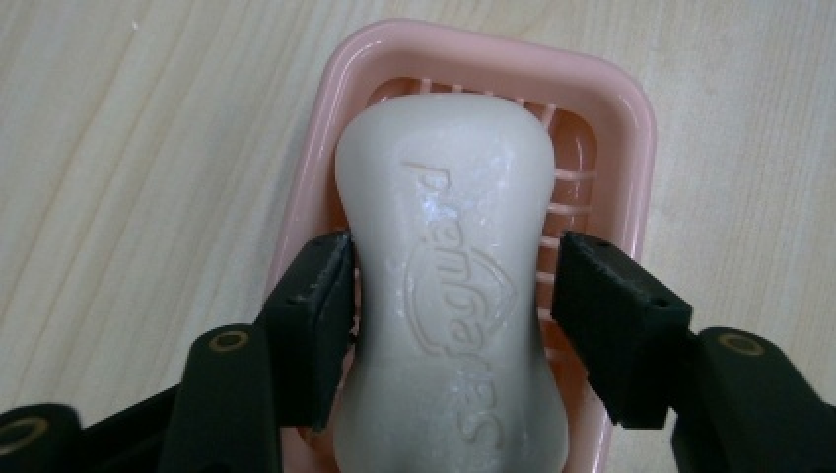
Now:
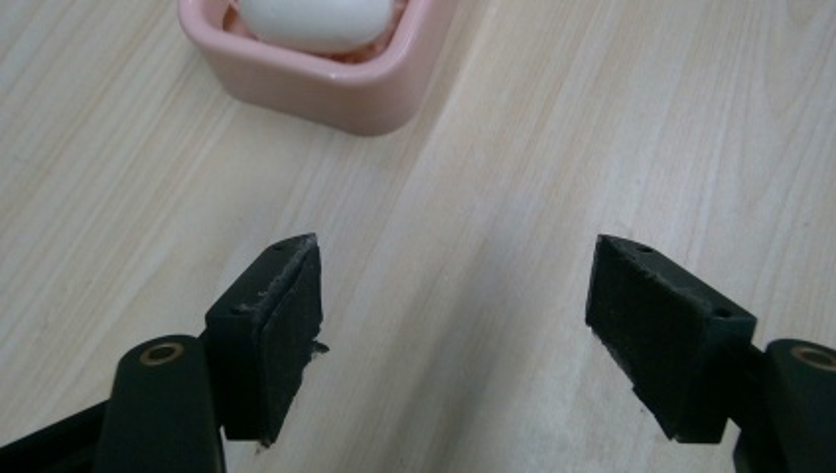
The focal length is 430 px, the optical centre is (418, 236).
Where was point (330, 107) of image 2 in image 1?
out of view
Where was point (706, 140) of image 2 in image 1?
out of view
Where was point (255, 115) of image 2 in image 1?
out of view
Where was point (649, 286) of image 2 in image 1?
on the gripper
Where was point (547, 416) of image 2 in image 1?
out of view
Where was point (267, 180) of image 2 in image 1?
out of view
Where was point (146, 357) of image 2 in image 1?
on the gripper
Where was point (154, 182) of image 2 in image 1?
out of view
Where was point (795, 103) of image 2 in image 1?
out of view
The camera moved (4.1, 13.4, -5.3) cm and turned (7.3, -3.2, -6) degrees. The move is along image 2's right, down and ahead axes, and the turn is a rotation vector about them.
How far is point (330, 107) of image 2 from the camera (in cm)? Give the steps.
Match in image 1: out of view, so can't triangulate
Depth ≈ 15.2 cm
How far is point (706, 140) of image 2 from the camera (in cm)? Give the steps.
Match in image 1: out of view, so can't triangulate
Depth ≈ 16.1 cm
